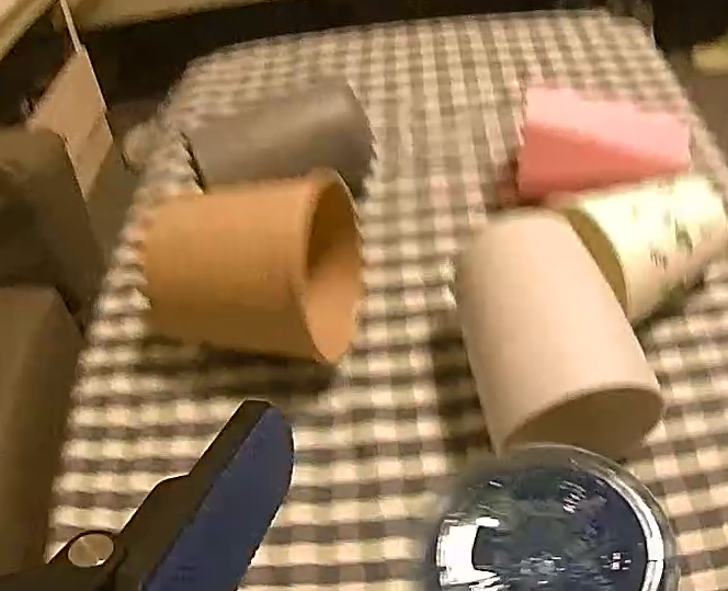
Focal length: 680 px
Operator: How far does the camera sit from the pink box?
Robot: 33.8 centimetres
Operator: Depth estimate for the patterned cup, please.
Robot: 28.1 centimetres
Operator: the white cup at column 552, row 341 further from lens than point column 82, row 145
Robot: no
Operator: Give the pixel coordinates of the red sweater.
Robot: can't see any red sweater
